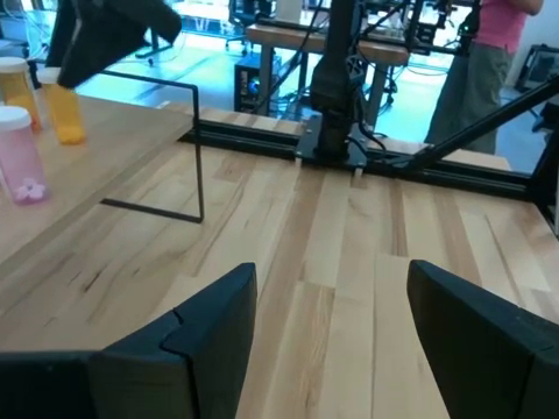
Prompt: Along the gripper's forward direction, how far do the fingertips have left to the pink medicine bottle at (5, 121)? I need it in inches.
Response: The along-axis distance from the fingertips to the pink medicine bottle at (5, 121) works out to 5.4 inches.

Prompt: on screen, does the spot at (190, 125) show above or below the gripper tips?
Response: In the picture, the spot at (190, 125) is above the gripper tips.

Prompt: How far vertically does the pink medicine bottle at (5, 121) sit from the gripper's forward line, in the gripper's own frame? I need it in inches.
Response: For the arm to point straight at the pink medicine bottle at (5, 121), its up/down shift in the gripper's own frame is 1.2 inches up.

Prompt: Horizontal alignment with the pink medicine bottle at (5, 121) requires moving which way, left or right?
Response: To grasp the pink medicine bottle at (5, 121), the jaws have to slide left.

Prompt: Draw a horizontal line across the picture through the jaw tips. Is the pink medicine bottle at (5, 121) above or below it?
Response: In the picture, the pink medicine bottle at (5, 121) is above the jaw tips.

